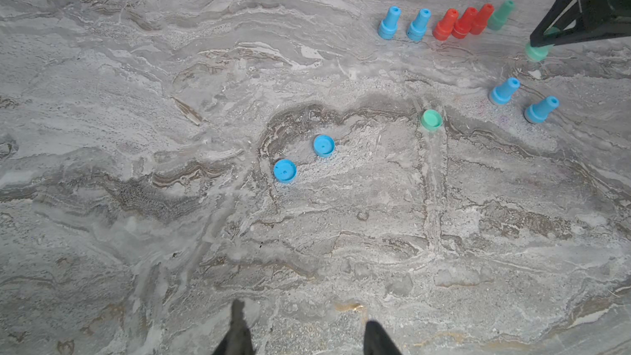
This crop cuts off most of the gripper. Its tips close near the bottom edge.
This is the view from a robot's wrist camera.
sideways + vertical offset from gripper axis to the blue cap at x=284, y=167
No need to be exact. left: 3 cm; down: 5 cm
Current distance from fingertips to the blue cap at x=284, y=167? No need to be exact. 24 cm
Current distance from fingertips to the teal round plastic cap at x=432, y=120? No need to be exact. 35 cm
